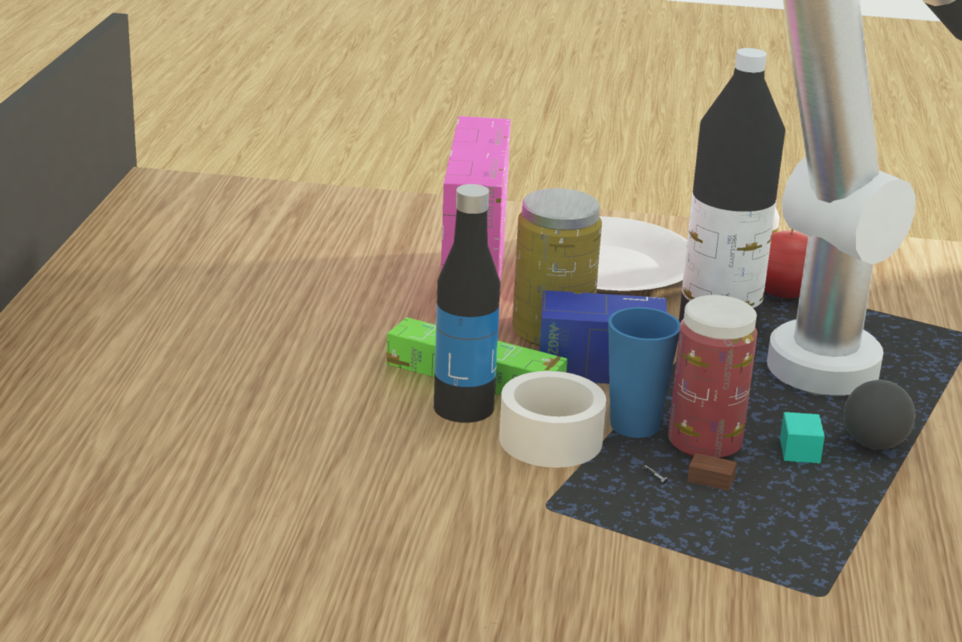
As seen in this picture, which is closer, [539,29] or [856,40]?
[856,40]

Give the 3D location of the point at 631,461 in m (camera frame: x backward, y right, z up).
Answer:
(-1.510, 0.141, -0.132)

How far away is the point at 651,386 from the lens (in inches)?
59.78

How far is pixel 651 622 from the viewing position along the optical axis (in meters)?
1.29

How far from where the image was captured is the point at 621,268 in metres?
1.88

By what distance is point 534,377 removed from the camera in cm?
154.9

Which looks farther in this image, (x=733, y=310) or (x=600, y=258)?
(x=600, y=258)

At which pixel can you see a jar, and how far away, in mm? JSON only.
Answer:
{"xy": [554, 252], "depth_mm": 1652}

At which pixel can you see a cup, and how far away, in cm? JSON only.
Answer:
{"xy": [640, 368], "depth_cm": 150.7}

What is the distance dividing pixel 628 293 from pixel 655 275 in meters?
0.06

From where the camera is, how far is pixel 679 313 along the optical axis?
176.5 centimetres

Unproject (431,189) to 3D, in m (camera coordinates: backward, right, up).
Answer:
(-4.312, -0.132, 0.352)

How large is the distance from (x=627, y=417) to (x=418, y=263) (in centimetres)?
43.5

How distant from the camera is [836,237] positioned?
1570 mm

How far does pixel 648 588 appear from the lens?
4.376 feet

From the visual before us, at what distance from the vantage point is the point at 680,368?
4.900ft

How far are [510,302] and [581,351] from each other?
0.20 m

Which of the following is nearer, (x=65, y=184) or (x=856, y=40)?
(x=856, y=40)

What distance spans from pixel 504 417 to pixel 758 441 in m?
0.25
